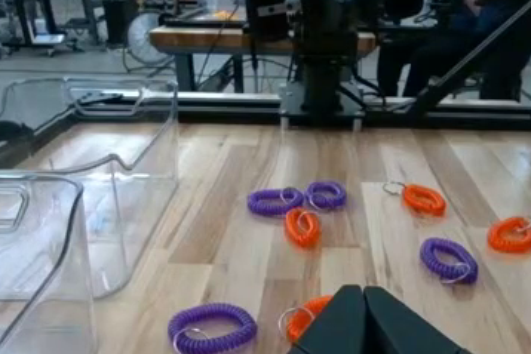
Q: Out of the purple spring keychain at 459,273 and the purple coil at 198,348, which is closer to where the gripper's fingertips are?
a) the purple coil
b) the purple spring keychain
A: a) the purple coil
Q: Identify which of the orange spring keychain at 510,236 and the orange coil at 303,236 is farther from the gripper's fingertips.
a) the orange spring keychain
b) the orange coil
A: a) the orange spring keychain
